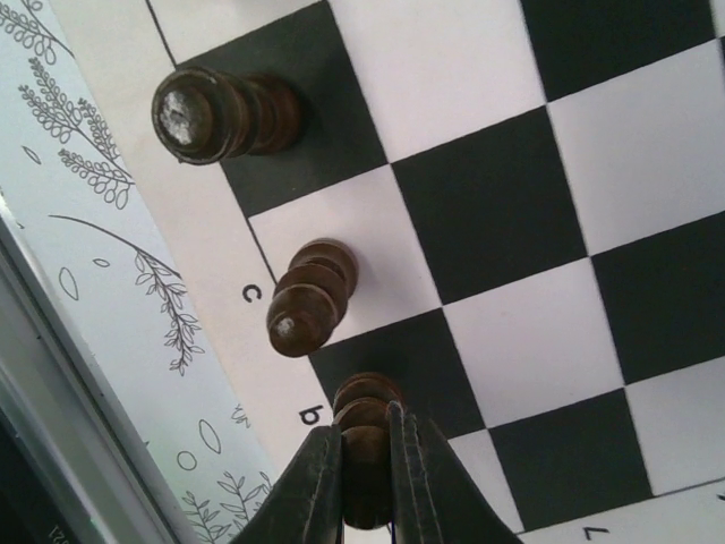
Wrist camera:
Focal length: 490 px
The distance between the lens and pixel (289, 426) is 13.2 centimeters.
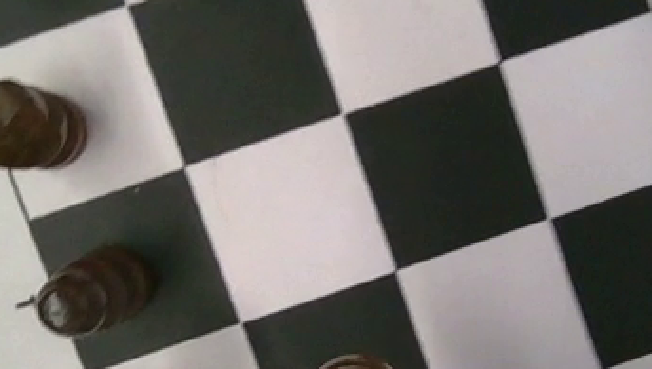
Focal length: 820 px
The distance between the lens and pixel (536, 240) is 18.5 centimeters.
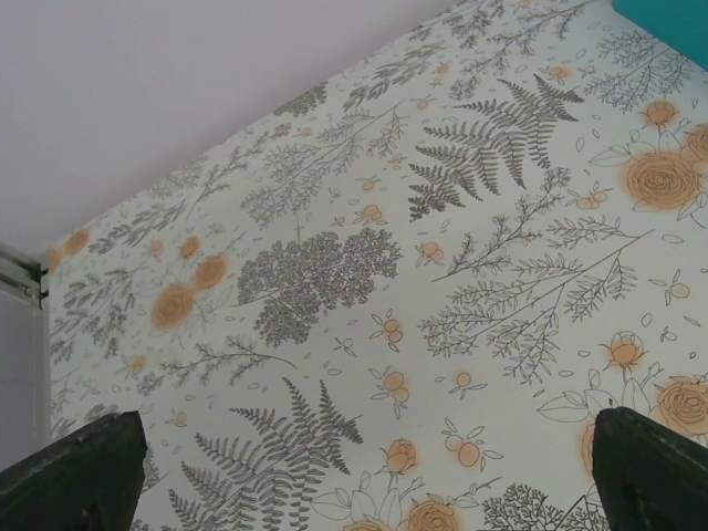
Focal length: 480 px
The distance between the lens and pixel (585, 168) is 32.3 centimeters.
